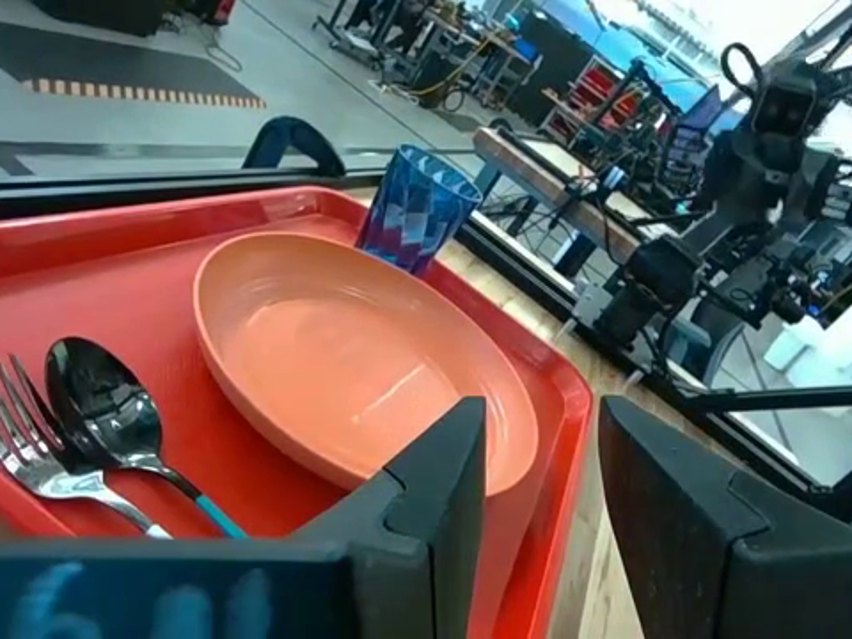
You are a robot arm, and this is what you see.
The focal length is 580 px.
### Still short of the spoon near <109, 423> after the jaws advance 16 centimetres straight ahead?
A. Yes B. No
B

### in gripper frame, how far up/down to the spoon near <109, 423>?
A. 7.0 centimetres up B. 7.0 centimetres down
B

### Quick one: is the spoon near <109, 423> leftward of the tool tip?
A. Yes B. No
A

